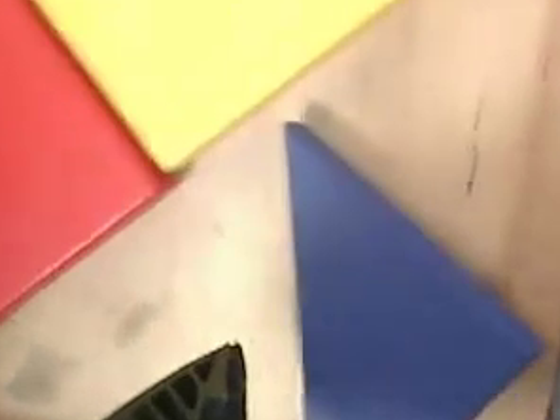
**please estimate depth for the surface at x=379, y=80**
Its depth is about 12.7 centimeters.

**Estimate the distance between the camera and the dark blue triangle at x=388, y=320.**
Depth: 12.2 centimeters.

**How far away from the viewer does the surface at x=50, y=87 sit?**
Depth: 13.1 centimeters.

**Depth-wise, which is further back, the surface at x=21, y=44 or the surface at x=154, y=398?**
The surface at x=21, y=44 is more distant.

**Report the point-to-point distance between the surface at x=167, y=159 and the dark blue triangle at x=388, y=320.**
approx 4.1 centimeters

